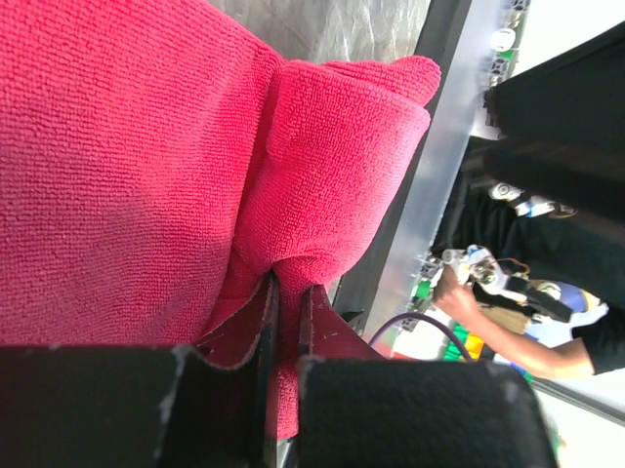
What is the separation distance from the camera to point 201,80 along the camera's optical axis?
0.338 feet

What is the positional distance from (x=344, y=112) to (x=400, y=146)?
2.3 cm

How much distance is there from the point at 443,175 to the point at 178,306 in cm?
56.2

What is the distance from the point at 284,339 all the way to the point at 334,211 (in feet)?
0.147

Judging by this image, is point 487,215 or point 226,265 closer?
point 226,265

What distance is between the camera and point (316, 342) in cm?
8.2

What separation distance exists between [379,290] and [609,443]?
2651 millimetres

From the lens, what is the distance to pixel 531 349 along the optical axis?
0.964m

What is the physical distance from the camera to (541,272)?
978 mm

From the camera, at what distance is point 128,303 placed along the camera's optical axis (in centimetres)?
10.4

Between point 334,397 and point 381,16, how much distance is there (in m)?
0.230

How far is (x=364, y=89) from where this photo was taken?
0.365 ft

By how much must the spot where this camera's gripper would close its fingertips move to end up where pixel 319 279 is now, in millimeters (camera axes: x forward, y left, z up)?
(-18, -9, 3)

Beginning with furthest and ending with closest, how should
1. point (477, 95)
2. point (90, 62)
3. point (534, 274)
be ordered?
point (534, 274) > point (477, 95) > point (90, 62)

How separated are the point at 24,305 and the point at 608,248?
1087mm

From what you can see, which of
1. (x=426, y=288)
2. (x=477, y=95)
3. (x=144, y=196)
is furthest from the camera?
(x=426, y=288)

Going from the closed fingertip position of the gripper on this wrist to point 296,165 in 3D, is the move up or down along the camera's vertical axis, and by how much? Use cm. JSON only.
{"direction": "up", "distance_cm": 4.0}

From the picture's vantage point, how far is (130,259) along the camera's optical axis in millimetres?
101

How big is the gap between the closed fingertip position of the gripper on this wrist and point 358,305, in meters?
0.249

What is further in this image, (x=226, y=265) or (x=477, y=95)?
(x=477, y=95)

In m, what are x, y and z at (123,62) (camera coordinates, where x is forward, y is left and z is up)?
(0.084, 0.042, 0.039)

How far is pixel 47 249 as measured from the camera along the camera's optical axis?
81 mm

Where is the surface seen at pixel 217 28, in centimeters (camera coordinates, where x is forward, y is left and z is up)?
(10.2, 2.5, 5.6)

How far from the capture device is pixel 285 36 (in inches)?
5.67

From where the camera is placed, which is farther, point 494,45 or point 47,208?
point 494,45

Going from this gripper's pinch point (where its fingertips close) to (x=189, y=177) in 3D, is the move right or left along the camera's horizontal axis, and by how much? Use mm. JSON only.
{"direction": "left", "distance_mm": 29}

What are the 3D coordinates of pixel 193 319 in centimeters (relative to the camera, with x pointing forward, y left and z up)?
(12.9, 4.0, -2.8)
